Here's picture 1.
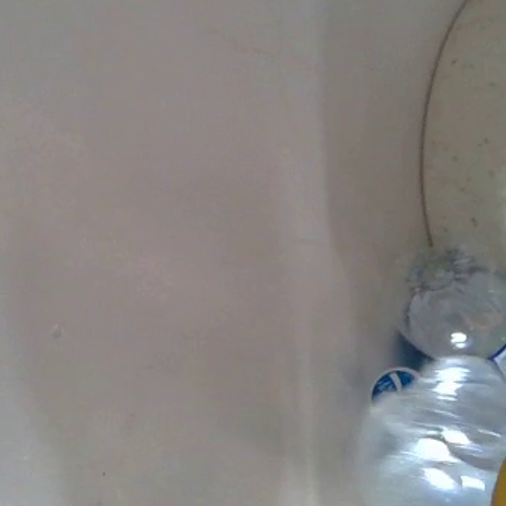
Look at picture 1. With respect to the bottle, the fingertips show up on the left side of the frame.
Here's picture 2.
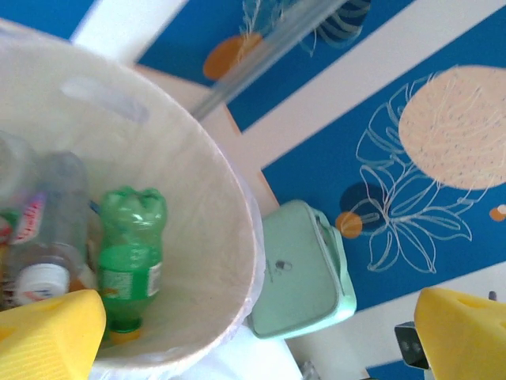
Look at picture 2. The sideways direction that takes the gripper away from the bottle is right.
